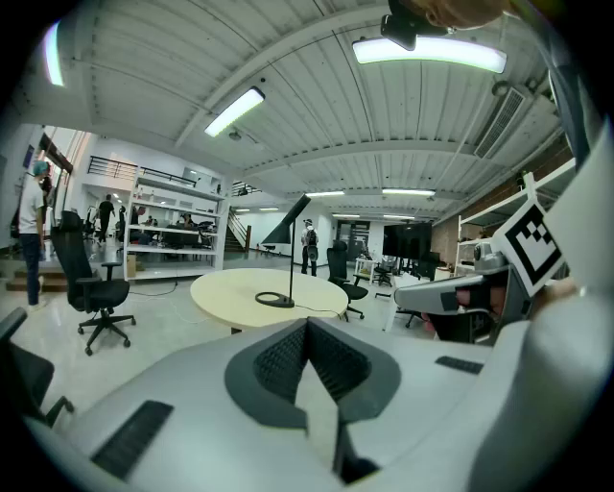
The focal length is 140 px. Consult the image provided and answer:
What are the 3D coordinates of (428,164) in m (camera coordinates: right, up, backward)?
(2.488, 1.670, -2.217)

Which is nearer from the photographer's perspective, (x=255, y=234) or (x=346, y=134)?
(x=346, y=134)

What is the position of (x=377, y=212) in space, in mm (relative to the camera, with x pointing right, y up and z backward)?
(2500, 1184, -4758)

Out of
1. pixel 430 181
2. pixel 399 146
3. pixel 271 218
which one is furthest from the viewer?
pixel 271 218

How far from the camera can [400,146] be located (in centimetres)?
186.6

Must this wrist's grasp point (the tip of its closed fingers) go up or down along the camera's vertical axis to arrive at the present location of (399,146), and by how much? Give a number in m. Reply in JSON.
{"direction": "up", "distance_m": 1.700}

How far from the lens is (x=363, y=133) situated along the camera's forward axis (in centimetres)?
192.7

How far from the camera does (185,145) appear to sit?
2318mm

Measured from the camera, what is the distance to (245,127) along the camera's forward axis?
200.8 centimetres

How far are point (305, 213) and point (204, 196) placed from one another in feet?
10.755

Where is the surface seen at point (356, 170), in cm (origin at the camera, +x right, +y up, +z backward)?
(120.6, 184.0, -318.6)

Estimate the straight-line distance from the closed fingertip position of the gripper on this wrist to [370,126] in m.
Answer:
2.676

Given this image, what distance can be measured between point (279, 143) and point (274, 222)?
9.920ft

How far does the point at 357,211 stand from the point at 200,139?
502.2 centimetres

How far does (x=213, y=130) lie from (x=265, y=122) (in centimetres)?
83.4

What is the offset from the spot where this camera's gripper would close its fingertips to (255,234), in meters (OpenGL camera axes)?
(-1.989, 0.497, -5.345)

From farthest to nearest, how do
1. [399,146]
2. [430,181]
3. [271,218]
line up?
[271,218], [430,181], [399,146]

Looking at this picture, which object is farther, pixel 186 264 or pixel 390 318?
pixel 186 264

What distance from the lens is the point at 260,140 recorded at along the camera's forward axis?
7.928 feet

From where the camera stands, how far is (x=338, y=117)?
5.566 feet

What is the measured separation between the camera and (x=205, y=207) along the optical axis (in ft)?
10.337

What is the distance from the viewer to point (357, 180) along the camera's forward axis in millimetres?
3690

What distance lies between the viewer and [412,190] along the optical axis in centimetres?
300.2

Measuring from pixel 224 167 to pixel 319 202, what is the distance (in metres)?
3.275

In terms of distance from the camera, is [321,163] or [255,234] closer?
[321,163]

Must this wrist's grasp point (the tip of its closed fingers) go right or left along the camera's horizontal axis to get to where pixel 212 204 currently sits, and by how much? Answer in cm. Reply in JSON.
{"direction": "left", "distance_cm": 235.9}

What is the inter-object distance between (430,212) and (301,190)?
4.833 m
